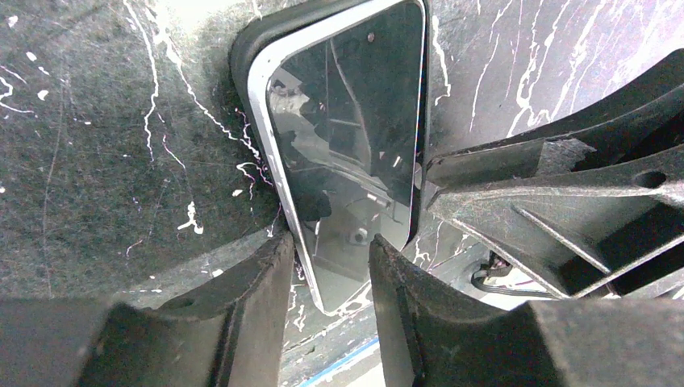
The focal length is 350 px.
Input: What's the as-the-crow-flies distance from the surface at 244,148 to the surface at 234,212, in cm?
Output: 2.9 cm
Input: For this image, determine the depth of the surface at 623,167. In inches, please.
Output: 5.2 in
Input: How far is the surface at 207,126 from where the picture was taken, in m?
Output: 0.115 m
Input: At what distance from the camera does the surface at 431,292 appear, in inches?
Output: 3.3 in
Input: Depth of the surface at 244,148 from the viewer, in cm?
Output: 12.7 cm
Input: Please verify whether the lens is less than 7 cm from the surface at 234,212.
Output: no
